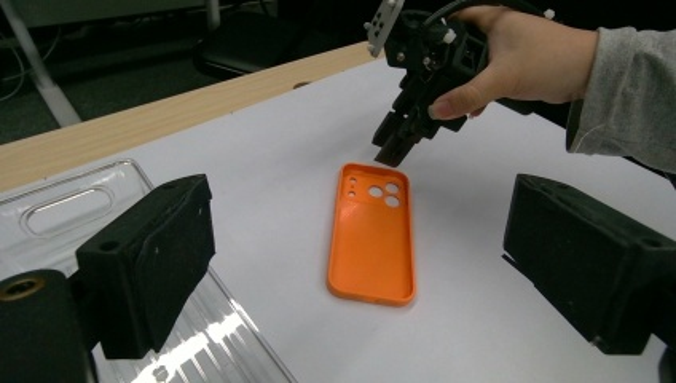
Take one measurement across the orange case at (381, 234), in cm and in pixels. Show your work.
Physical span ~ 7.6 cm
Endpoints: (334, 230), (411, 238)
Span in the image = sqrt((411 - 334)**2 + (238 - 230)**2) = 77 px
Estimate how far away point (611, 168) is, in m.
0.48
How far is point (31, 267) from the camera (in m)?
0.26
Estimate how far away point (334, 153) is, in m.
0.41
